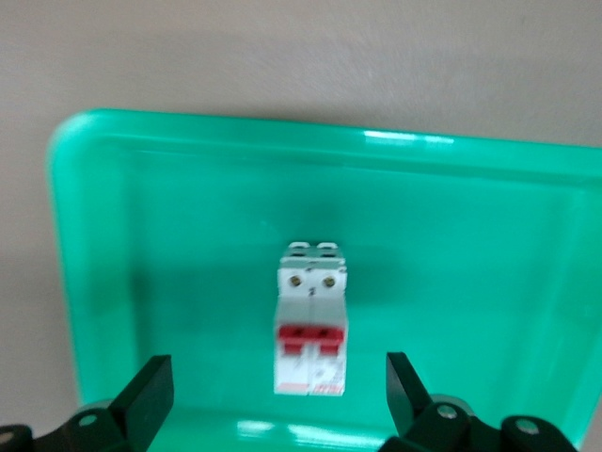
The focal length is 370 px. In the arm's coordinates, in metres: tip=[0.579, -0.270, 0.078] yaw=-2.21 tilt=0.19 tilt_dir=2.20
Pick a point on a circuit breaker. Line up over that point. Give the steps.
Circuit breaker: at (310, 321)
Spot straight below the gripper: (282, 343)
Gap right in the image ~ 0.014 m
Gap up in the image ~ 0.011 m
Image right, in the arm's axes = (cos(yaw), sin(yaw)) = (cos(-2.21), sin(-2.21)) = (-0.597, -0.803)
Image up, in the arm's axes = (-sin(yaw), cos(yaw)) = (0.803, -0.597)
Move = gap right * image right + gap up * image up = 0.014 * (-0.597, -0.803) + 0.011 * (0.803, -0.597) = (0.000, -0.018) m
Target = tip + move = (0.579, -0.270) + (0.000, -0.018) = (0.579, -0.288) m
Length of the move = sqrt(0.000**2 + (-0.018)**2) = 0.018 m
Lined up before moving (within 0.02 m)? 0.018 < 0.02, so yes
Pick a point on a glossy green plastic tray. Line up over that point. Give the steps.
Glossy green plastic tray: at (114, 236)
Spot straight below the gripper: (282, 343)
Gap right in the image ~ -0.112 m
Gap up in the image ~ 0.034 m
Image right, in the arm's axes = (cos(yaw), sin(yaw)) = (cos(-2.21), sin(-2.21)) = (-0.597, -0.803)
Image up, in the arm's axes = (-sin(yaw), cos(yaw)) = (0.803, -0.597)
Move = gap right * image right + gap up * image up = -0.112 * (-0.597, -0.803) + 0.034 * (0.803, -0.597) = (0.094, 0.070) m
Target = tip + move = (0.579, -0.270) + (0.094, 0.070) = (0.673, -0.200) m
Length of the move = sqrt(0.094**2 + 0.070**2) = 0.117 m
Lined up before moving (within 0.02 m)? 0.117 >= 0.02, so no
